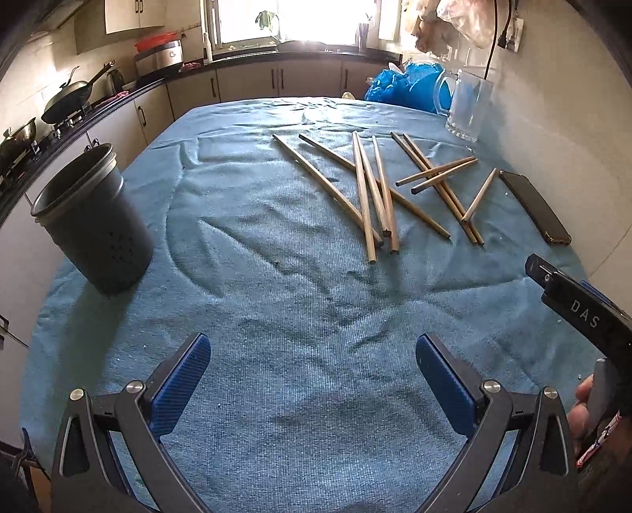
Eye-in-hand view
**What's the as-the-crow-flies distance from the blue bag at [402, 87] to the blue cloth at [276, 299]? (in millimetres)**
approx. 784 mm

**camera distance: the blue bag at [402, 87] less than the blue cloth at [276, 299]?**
no

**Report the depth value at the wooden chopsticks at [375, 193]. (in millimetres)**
approx. 215 mm

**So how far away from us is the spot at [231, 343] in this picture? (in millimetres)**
approx. 140 mm

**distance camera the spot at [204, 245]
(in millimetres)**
approx. 188 mm

